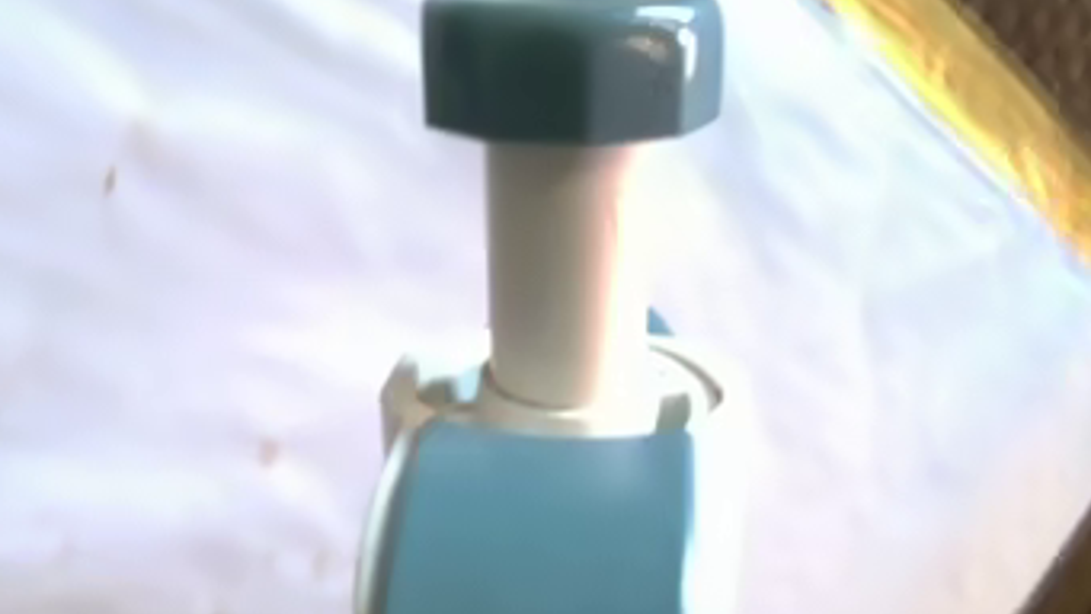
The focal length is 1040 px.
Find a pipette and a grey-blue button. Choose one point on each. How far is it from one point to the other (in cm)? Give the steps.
Pipette: at (545, 535), depth ≈ 6.9 cm
Grey-blue button: at (571, 59), depth ≈ 6.6 cm
Offset in the image plane ≈ 3.1 cm
Depth offset = 6.9 - 6.6 = 0.3 cm
Distance = sqrt(offset in the image plane^2 + depth offset^2) = sqrt(3.1^2 + 0.3^2) = 3.1 cm
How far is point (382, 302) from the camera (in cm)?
63.7
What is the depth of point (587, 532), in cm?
6.9
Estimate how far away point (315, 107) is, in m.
0.566
